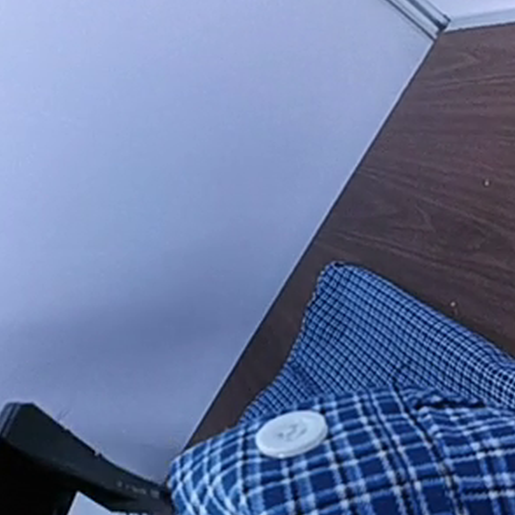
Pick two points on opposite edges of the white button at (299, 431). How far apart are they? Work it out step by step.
Physical size ~ 1.3 cm
Opposite edges: (256, 446), (326, 423)
Apparent size = sqrt((326 - 256)**2 + (446 - 423)**2) = 74 px
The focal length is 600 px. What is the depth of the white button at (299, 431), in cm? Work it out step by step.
Depth = focal length * physical size / apparent size = 600 * 1.3 / 74 = 10.5 cm
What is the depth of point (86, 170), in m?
0.62
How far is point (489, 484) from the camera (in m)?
0.09
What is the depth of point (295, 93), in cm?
66.7
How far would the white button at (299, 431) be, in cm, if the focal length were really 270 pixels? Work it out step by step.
Depth = focal length * physical size / apparent size = 270 * 1.3 / 74 = 4.7 cm
